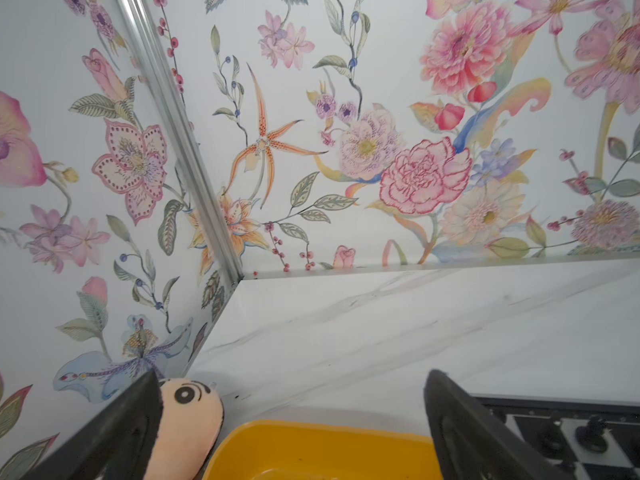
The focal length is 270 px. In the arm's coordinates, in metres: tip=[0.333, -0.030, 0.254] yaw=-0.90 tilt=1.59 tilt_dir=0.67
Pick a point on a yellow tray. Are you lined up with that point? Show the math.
Yellow tray: at (266, 451)
Going straight down, the gripper lands: below the image
Offset right in the image ≈ -0.079 m
Offset up in the image ≈ 0.103 m
Image right, in the arm's axes = (cos(yaw), sin(yaw)) = (cos(-0.90), sin(-0.90)) = (0.622, -0.783)
Image up, in the arm's axes = (-sin(yaw), cos(yaw)) = (0.783, 0.622)
Move = offset right × image right + offset up × image up = -0.079 × (0.622, -0.783) + 0.103 × (0.783, 0.622) = (0.032, 0.126) m
New position = tip + move = (0.333, -0.030) + (0.032, 0.126) = (0.365, 0.096) m
Distance to move = √(0.032² + 0.126²) = 0.130 m
Lined up (within 0.02 m)? 0.130 ≥ 0.02, so no
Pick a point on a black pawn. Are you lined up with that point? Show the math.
Black pawn: at (589, 434)
Going straight down, the gripper lands: below the image
Offset right in the image ≈ 0.219 m
Offset up in the image ≈ 0.079 m
Image right, in the arm's axes = (cos(yaw), sin(yaw)) = (cos(-0.90), sin(-0.90)) = (0.622, -0.783)
Image up, in the arm's axes = (-sin(yaw), cos(yaw)) = (0.783, 0.622)
Move = offset right × image right + offset up × image up = 0.219 × (0.622, -0.783) + 0.079 × (0.783, 0.622) = (0.198, -0.122) m
New position = tip + move = (0.333, -0.030) + (0.198, -0.122) = (0.531, -0.152) m
Distance to move = √(0.198² + (-0.122)²) = 0.233 m
Lined up (within 0.02 m)? 0.233 ≥ 0.02, so no
